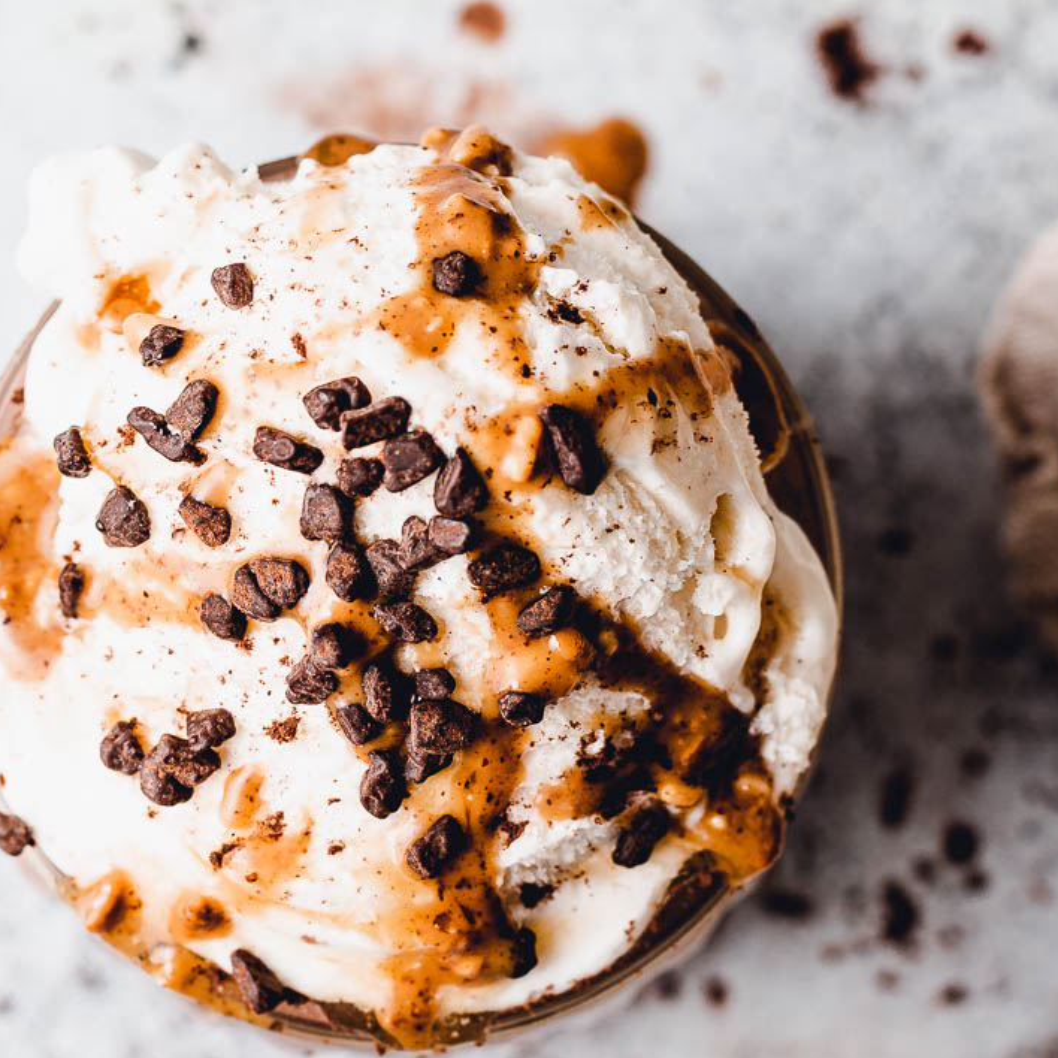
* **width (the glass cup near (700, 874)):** 8.4 cm
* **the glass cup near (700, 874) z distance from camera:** 24.5 cm
